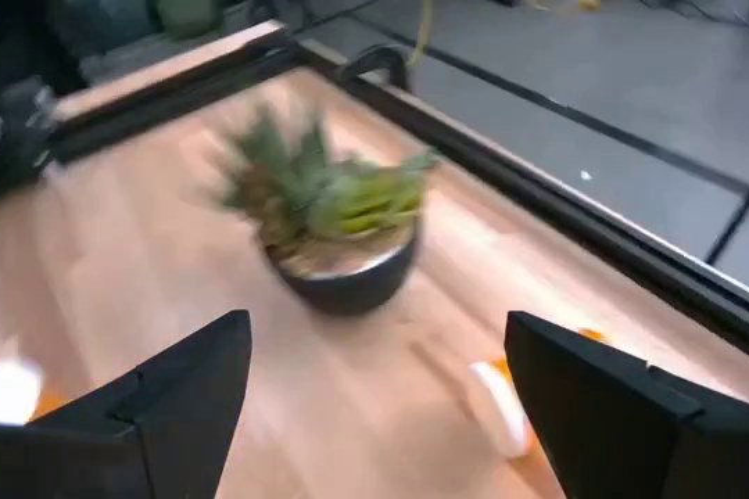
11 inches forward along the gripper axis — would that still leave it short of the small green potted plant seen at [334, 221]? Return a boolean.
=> False
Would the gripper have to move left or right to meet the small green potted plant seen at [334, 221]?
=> Left, that's it.
